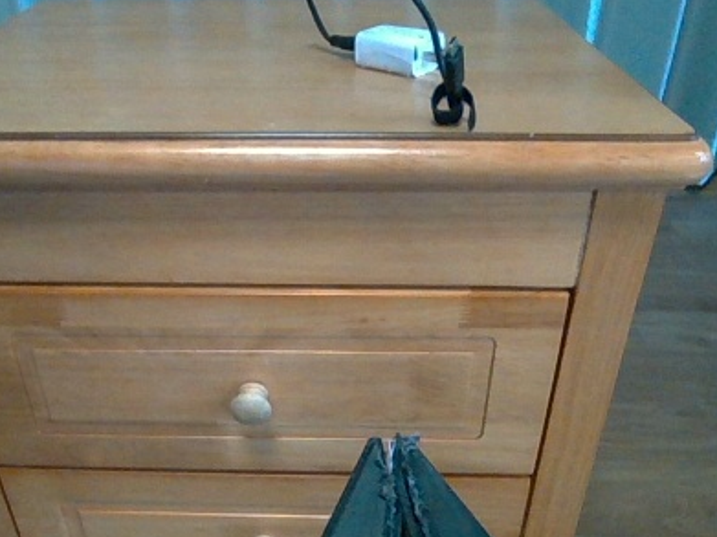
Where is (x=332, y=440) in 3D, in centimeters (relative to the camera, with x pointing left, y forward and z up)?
(1.7, 47.5, -11.3)

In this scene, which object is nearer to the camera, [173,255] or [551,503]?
[173,255]

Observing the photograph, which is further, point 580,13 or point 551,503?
point 580,13

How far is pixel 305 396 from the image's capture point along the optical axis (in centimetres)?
45.5

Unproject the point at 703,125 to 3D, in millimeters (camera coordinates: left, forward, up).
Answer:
(-699, 1533, 290)

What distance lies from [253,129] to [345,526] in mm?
315

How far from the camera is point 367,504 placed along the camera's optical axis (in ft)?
0.270

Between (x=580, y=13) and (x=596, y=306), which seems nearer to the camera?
(x=596, y=306)

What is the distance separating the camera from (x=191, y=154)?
1.199 ft

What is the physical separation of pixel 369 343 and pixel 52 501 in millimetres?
266

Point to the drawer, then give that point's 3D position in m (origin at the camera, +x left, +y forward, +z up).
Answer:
(253, 380), at (0.065, 0.448, -0.069)

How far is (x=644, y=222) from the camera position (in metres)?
0.397

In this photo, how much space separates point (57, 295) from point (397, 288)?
19.7 cm

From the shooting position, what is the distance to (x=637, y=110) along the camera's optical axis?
40.5 centimetres

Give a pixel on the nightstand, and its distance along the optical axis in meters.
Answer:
(248, 156), 0.366 meters

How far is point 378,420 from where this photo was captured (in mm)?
467

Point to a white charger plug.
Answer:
(398,50)

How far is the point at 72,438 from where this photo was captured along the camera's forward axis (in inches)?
18.58

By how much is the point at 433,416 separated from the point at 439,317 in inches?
3.01

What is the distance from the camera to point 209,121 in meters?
0.384
